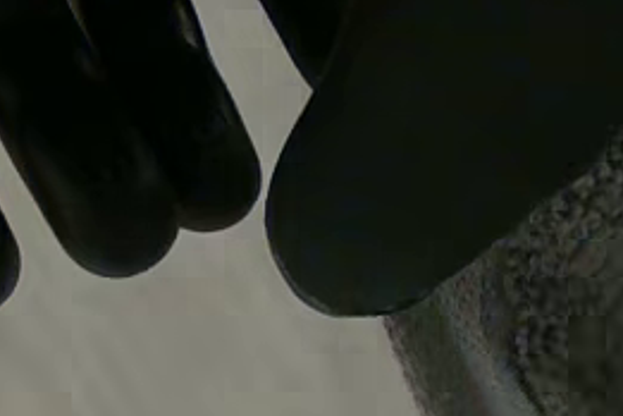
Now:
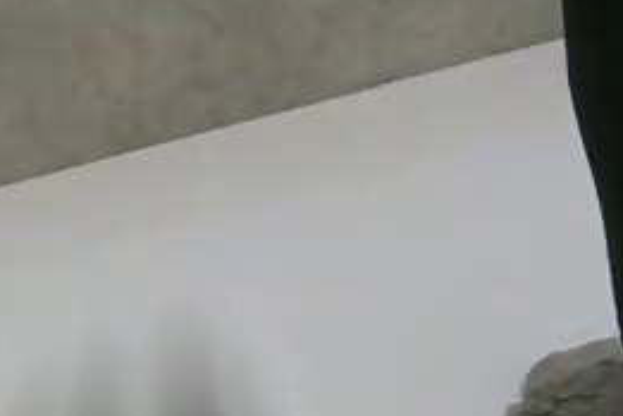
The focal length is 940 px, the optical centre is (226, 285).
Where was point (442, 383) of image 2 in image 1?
out of view
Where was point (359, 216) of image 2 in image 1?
out of view
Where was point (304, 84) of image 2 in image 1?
out of view
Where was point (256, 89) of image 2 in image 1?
out of view
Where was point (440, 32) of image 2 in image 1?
out of view
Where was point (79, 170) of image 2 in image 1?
out of view
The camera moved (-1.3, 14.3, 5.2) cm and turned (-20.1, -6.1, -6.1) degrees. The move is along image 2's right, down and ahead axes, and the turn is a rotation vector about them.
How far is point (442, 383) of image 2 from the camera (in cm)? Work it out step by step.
In image 1: out of view, so can't triangulate
Depth by eye ≈ 28.2 cm
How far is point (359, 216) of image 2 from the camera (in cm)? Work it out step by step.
In image 1: out of view, so can't triangulate
Depth by eye ≈ 40.7 cm
